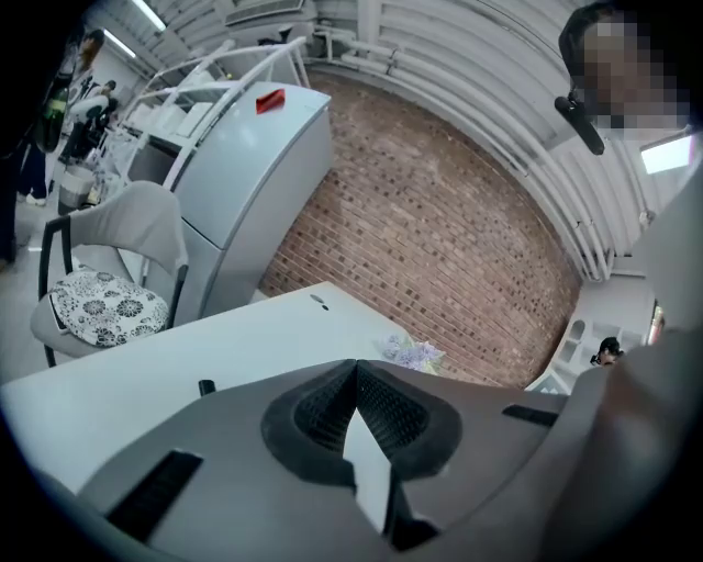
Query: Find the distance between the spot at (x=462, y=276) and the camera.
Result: approximately 1211 mm
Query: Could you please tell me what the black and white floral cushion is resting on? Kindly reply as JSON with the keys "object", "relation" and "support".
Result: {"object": "floral cushion", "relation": "on", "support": "chair"}
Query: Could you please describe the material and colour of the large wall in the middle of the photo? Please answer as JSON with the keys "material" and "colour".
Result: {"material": "brick", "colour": "brown"}
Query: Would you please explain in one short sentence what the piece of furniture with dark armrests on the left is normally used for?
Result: It is normally used for sitting on.
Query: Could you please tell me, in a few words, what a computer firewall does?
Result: Filters network traffic
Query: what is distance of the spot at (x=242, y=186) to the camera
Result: approximately 575 mm
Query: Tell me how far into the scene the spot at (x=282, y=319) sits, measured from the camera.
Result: approximately 337 mm
